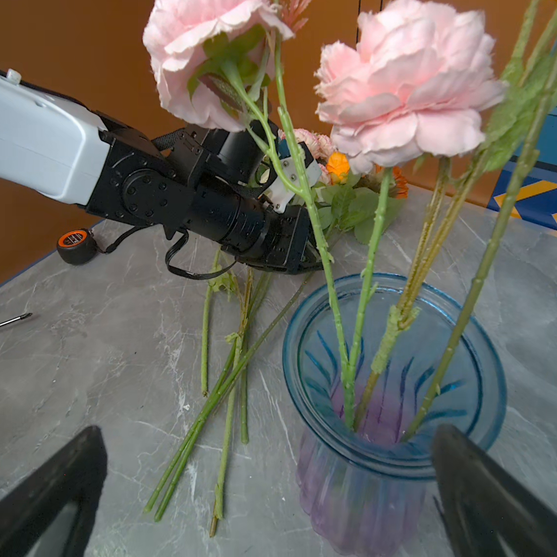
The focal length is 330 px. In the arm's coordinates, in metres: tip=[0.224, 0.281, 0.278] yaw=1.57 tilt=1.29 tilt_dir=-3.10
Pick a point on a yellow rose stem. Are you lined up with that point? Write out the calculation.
Yellow rose stem: pixel (546, 93)
Where the gripper would land if it went straight down: below the image
Offset right in the image ≈ 0.121 m
Offset up in the image ≈ 0.103 m
Image right, in the arm's axes = (cos(yaw), sin(yaw)) = (cos(1.57), sin(1.57)) = (0.001, 1.000)
Image up, in the arm's axes = (-sin(yaw), cos(yaw)) = (-1.000, 0.001)
Move = offset right * image right + offset up * image up = 0.121 * (0.001, 1.000) + 0.103 * (-1.000, 0.001) = (-0.103, 0.121) m
Goal = tip + move = (0.224, 0.281) + (-0.103, 0.121) = (0.121, 0.402) m
Distance to move = sqrt((-0.103)^2 + 0.121^2) = 0.159 m
Lined up (within 0.02 m)? 0.159 >= 0.02, so no
